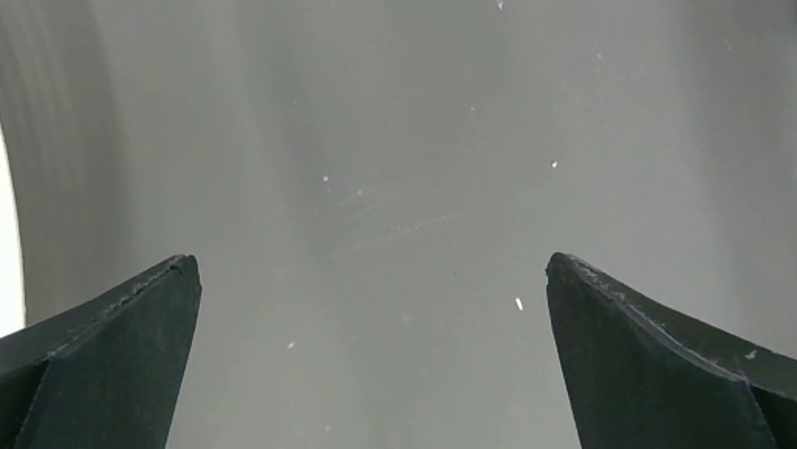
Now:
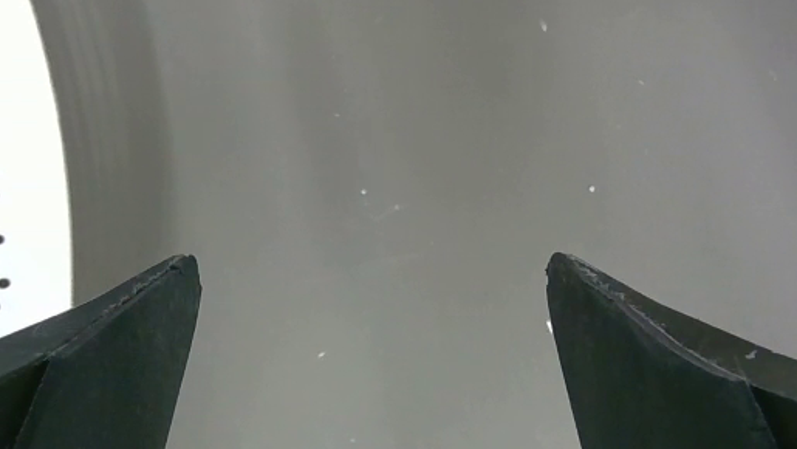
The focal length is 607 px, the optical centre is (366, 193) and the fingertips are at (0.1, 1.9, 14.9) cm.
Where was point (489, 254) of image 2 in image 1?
[455, 237]
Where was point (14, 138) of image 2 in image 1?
out of view
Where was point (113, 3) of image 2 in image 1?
out of view
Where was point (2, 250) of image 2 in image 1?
out of view
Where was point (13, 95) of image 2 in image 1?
out of view
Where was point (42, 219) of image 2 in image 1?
out of view
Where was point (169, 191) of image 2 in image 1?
[124, 189]
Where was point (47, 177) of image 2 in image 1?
out of view
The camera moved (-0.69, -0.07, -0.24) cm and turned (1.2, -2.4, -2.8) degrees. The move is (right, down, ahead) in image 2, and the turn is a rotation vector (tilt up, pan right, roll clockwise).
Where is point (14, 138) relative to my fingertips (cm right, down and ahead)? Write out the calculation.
In image 1: out of view, so can't triangulate
Depth by eye ≈ 29.0 cm
Right of the camera ≈ -17.0 cm
Down from the camera ≈ -2.6 cm
Offset = (right, down, depth) - fingertips = (-17.0, -2.6, 29.0) - (0.1, 1.9, 14.9) = (-17.1, -4.5, 14.1) cm
Would the fingertips close on that exact spot? no
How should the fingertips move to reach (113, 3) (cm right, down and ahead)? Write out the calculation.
In image 1: out of view, so can't triangulate
Depth by eye ≈ 31.1 cm
Right of the camera ≈ -13.1 cm
Down from the camera ≈ -9.8 cm
Offset = (right, down, depth) - fingertips = (-13.1, -9.8, 31.1) - (0.1, 1.9, 14.9) = (-13.2, -11.7, 16.2) cm
Would the fingertips close on that exact spot? no
